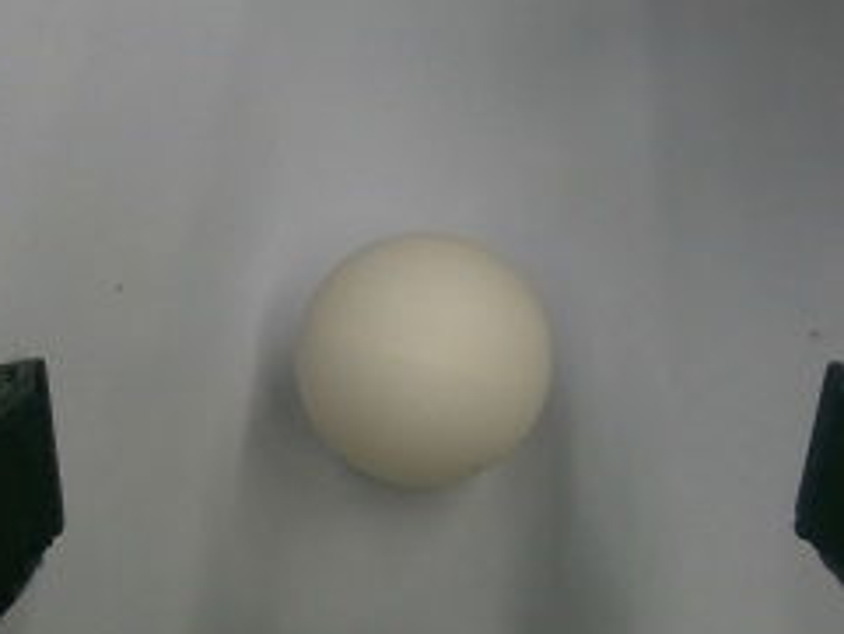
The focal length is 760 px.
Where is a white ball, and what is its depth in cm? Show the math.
Location: (425, 345)
Edges: (299, 360), (548, 360)
Apparent size = 548 - 299 = 249 px
Actual size ≈ 3.8 cm
Distance from the camera = focal length · actual size / apparent size = 760 · 3.8 / 249 = 11.6 cm
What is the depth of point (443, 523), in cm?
13.4
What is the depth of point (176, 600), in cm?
13.0
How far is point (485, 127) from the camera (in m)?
0.168
